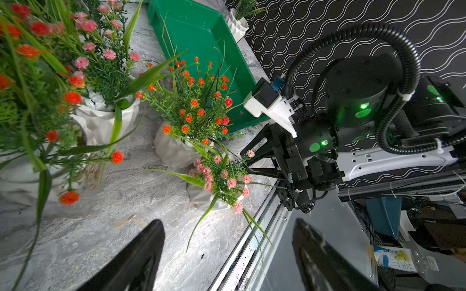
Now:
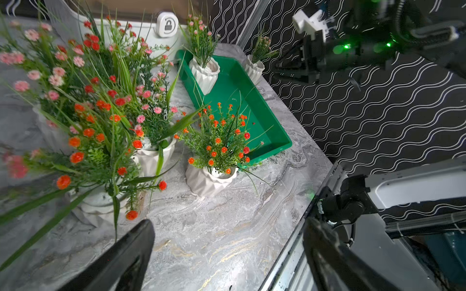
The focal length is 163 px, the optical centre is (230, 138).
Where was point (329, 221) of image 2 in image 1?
[296, 189]
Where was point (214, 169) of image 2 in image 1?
[188, 138]
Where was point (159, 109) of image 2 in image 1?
[113, 53]
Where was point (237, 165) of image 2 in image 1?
[215, 135]
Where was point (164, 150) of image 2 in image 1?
[123, 111]
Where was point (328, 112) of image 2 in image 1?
[306, 85]
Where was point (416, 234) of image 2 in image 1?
[361, 198]
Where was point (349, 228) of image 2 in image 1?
[311, 193]
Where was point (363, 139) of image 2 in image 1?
hidden
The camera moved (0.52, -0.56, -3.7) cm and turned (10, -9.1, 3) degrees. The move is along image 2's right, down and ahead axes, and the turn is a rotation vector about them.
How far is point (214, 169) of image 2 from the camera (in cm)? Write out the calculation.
In image 1: (188, 138)
Lens distortion: small
With the camera's turn undone = (188, 138) rotated by (-10, 9.1, -3) degrees = (215, 168)
Shift in x = 215 − 214 = 1 px, too small to triangulate
Depth by eye ≈ 29.6 cm
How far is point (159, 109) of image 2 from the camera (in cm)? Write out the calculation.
In image 1: (113, 53)
Lens distortion: small, but non-square pixels can throw off triangulation
Depth by eye ≈ 23.1 cm
